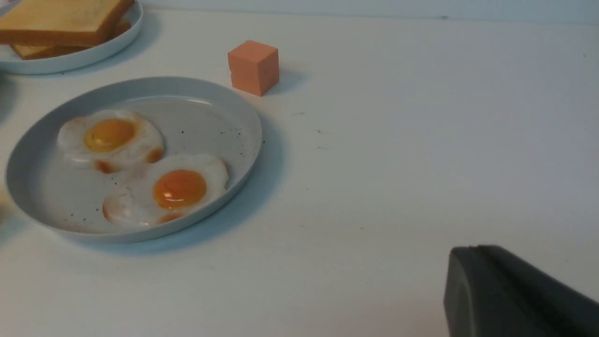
**Question:** Report the point-to-point distance between the point at [503, 197] and the point at [415, 137]. [mm]
**Answer:** 87 mm

**Question:** Report the point-to-point distance between the point at [303, 318] and the point at [343, 213]. [mm]
**Answer:** 85 mm

**Question:** Report the point-to-point distance between the point at [63, 258] and the point at [359, 23]. [mm]
**Answer:** 410 mm

**Question:** Which is farther away in this picture, the point at [343, 213] or the point at [415, 137]?
**Answer:** the point at [415, 137]

**Question:** What is the depth value of the point at [303, 318] (mm)?
**Answer:** 246 mm

**Question:** Give me the range from the camera to the point at [63, 258]. [mm]
**Answer:** 275 mm

**Question:** How far from the camera would you say the point at [359, 23] is (mm)?
**Answer:** 523 mm

**Question:** More than 150 mm between the camera and the point at [503, 197]?
**Answer:** yep

